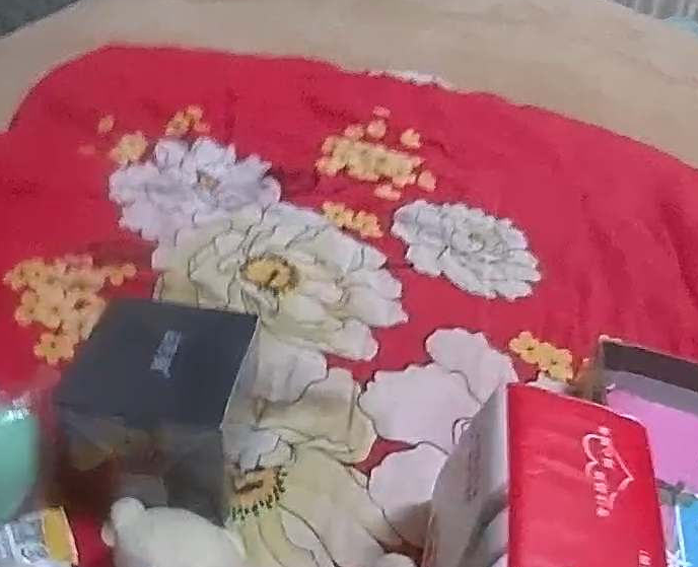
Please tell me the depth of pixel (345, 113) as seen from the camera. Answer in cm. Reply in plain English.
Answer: In this image, the depth of pixel (345, 113) is roughly 58.3cm.
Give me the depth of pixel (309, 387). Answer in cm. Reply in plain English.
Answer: Judging by eye, pixel (309, 387) is 32.4cm from the camera.
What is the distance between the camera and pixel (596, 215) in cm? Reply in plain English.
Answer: Pixel (596, 215) sits 51.5cm from the camera.
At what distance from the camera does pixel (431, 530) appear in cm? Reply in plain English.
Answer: The range from the camera to pixel (431, 530) is 24.3cm.
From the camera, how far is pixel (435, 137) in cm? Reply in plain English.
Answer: The camera is separated from pixel (435, 137) by 56.9cm.
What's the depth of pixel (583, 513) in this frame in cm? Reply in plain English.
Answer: Seen from the camera, pixel (583, 513) lies at a depth of 18.5cm.
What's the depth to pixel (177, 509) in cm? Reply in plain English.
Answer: From the lens, pixel (177, 509) is about 23.5cm away.
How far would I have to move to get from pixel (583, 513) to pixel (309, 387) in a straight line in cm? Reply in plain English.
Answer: A string stretched from pixel (583, 513) to pixel (309, 387) would measure 17.1cm.
